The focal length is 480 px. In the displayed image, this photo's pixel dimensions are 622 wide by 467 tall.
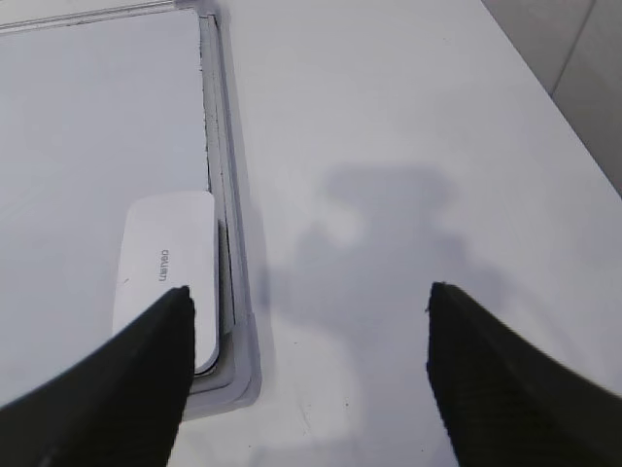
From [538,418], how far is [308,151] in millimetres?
358

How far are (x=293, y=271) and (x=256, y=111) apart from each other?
0.175 meters

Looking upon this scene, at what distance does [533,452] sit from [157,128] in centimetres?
41.1

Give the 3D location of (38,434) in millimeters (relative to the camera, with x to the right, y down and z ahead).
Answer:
(-36, 29, 63)

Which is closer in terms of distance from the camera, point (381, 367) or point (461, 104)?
point (381, 367)

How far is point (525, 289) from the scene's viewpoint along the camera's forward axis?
1.082 ft

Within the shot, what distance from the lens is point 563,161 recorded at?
15.53 inches

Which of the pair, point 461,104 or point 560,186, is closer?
point 560,186

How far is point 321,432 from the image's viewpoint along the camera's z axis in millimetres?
283

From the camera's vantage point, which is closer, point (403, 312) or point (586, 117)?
point (403, 312)

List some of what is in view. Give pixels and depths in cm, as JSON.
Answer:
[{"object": "eraser", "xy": [165, 264], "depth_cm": 30.6}]

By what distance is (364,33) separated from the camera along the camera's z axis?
1.664 feet

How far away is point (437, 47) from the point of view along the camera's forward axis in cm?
48.9

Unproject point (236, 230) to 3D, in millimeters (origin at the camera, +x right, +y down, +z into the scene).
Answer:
(-58, 11, 361)

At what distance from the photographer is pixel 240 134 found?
429mm

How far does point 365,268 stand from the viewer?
1.132 ft

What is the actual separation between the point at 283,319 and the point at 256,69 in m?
0.270

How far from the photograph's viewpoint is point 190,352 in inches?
4.61
